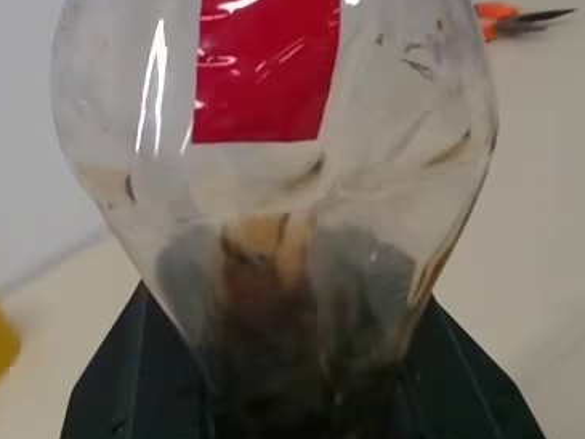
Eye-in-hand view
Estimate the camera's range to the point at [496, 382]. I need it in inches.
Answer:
2.8 inches
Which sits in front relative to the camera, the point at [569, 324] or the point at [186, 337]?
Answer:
the point at [186, 337]
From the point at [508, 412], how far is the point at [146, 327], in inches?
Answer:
1.5 inches
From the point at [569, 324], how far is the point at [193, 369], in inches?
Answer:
10.2 inches
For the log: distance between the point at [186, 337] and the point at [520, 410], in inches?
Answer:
1.4 inches
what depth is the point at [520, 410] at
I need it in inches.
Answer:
2.7 inches
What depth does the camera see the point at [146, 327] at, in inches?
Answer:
2.8 inches
